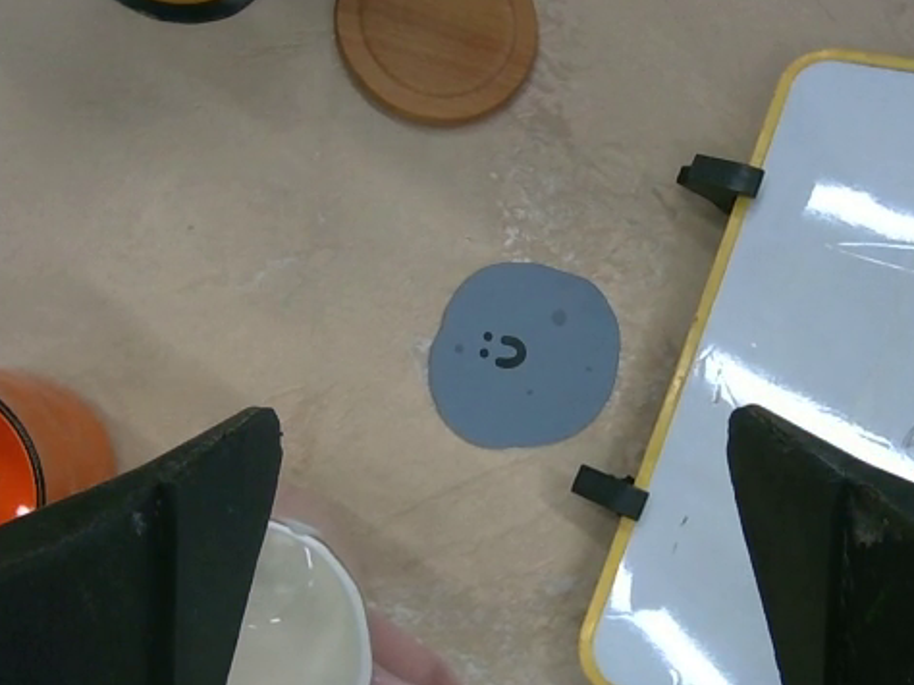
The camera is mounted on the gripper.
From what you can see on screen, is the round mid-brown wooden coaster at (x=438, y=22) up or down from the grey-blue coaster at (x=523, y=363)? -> up
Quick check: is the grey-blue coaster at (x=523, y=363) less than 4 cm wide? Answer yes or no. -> no
